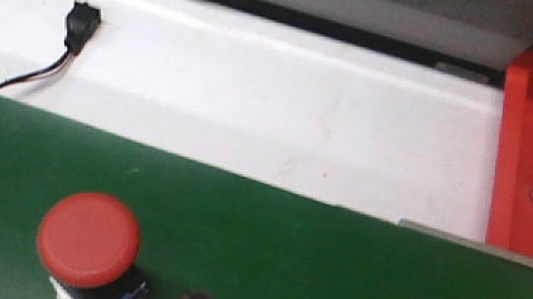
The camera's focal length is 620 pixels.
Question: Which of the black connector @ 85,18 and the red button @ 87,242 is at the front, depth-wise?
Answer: the red button

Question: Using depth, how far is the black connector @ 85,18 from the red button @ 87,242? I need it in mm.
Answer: approximately 264 millimetres

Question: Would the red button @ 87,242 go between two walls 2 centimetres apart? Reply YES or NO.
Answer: NO

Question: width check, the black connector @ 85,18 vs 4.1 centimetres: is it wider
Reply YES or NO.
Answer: NO

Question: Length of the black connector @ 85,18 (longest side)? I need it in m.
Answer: approximately 0.035 metres

